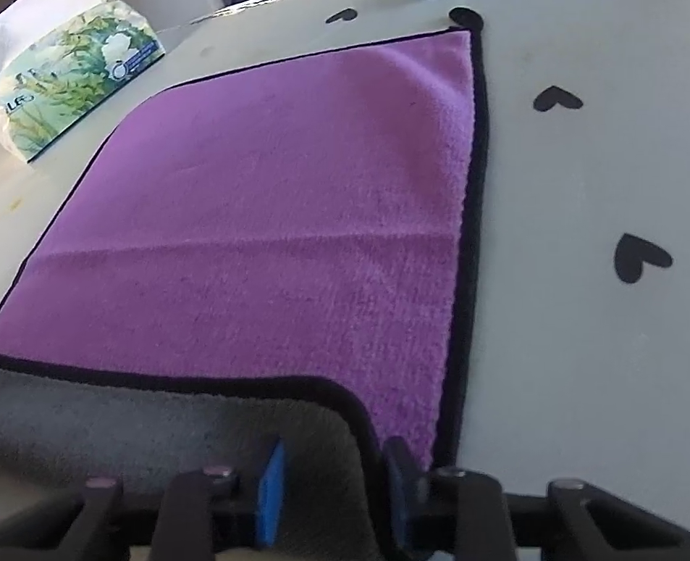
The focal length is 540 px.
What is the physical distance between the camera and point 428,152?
0.255 m

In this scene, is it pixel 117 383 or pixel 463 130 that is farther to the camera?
pixel 463 130

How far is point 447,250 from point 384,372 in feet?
0.192

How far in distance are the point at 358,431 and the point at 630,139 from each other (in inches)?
7.68

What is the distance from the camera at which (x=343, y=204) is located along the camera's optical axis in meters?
0.252

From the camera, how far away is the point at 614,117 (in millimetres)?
242

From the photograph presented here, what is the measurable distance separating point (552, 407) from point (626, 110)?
171mm

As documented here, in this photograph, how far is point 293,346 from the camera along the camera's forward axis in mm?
209

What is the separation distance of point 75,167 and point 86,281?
0.165 m

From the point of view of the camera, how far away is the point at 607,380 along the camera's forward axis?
0.538ft

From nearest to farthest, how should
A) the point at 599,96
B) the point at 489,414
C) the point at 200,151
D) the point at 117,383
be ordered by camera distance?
1. the point at 489,414
2. the point at 117,383
3. the point at 599,96
4. the point at 200,151

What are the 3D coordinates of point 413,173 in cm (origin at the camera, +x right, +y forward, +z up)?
(3.2, 24.9, 5.0)

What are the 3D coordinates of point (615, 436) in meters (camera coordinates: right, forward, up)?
(0.087, 0.151, -0.048)

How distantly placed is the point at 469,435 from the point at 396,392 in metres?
0.030

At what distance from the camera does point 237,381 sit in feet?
0.612

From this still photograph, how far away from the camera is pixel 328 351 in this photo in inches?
7.98

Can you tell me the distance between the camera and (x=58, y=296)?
28.4 cm

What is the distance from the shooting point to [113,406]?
0.202 m

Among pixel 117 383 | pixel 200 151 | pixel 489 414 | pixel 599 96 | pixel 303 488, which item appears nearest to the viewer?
pixel 303 488

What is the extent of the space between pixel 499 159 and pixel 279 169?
116mm

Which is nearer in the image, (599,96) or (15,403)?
(15,403)

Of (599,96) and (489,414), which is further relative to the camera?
(599,96)

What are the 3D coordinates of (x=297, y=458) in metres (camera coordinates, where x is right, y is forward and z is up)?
(-0.013, 0.148, -0.051)
